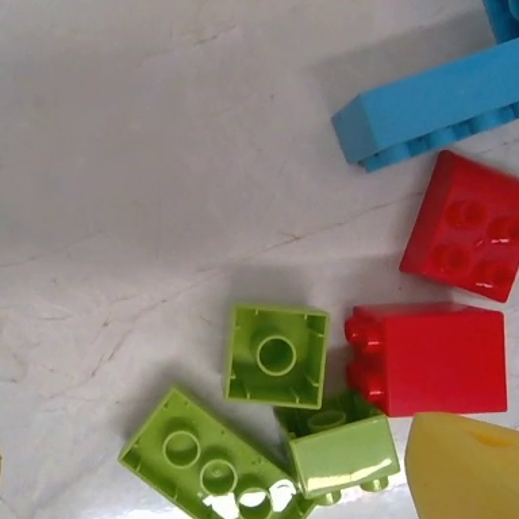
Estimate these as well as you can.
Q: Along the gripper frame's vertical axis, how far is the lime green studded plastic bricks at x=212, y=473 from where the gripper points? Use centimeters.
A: Down: 8.2 centimeters.
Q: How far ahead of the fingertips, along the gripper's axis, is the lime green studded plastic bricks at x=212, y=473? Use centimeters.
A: ~6.3 centimeters.
